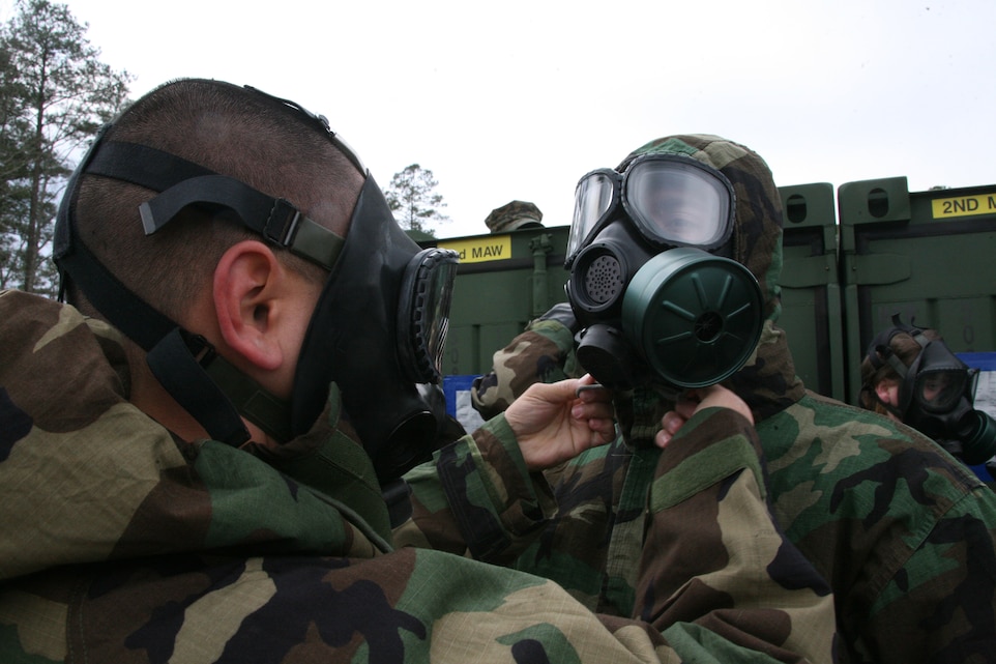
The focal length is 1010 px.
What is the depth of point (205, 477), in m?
0.459
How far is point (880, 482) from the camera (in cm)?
71.4
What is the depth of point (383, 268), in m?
0.583
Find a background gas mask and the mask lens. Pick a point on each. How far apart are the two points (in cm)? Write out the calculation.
Background gas mask: at (661, 277), depth ≈ 64.2 cm
Mask lens: at (428, 311), depth ≈ 59.8 cm
Gap across the image ≈ 14.6 cm
Depth gap = 64.2 - 59.8 = 4.4 cm
Total distance = √(gap across the image² + depth gap²) = √(14.6² + 4.4²) = 15.2 cm
